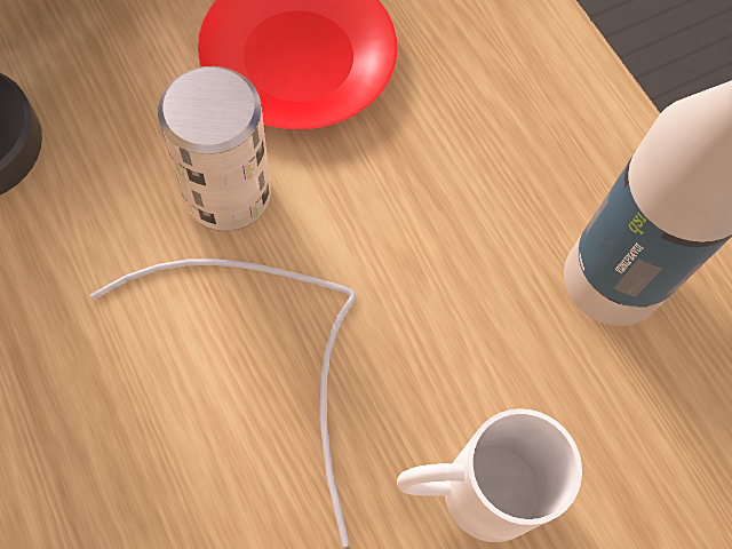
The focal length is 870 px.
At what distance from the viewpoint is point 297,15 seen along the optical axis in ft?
2.398

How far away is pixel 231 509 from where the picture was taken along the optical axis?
580mm

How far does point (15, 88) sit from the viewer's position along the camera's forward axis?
655 mm

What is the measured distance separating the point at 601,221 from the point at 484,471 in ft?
0.609

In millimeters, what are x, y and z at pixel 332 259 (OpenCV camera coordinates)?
(-25, -12, 652)

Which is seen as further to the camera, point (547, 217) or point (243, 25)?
point (243, 25)

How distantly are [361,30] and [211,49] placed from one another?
125 millimetres

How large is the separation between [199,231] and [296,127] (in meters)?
0.110

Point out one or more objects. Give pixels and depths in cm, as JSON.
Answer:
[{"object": "plate", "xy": [303, 55], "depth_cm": 71.6}, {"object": "can", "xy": [216, 145], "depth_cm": 54.6}, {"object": "mug", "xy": [508, 474], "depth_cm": 59.4}]

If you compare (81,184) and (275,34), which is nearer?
(81,184)

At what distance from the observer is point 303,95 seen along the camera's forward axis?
2.300 ft

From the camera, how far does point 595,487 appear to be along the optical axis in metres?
0.597

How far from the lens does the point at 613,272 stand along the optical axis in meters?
0.576

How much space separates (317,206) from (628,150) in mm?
255

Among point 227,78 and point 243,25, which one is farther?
point 243,25

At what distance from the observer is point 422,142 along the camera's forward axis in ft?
2.278

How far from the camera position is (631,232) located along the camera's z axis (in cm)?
53.0

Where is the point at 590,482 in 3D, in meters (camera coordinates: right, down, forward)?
(0.154, 0.142, 0.598)
